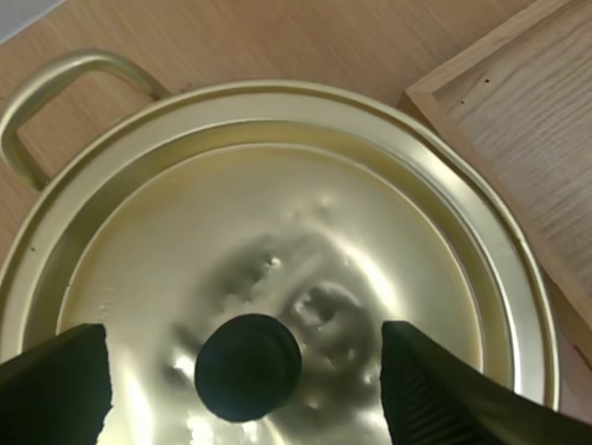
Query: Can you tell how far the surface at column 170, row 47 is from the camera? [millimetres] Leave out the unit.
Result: 238
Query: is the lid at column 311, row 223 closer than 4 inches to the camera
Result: No
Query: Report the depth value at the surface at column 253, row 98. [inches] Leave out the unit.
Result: 6.0
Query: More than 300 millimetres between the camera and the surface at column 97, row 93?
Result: No
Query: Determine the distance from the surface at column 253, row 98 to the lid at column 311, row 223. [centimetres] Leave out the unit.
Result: 4.4
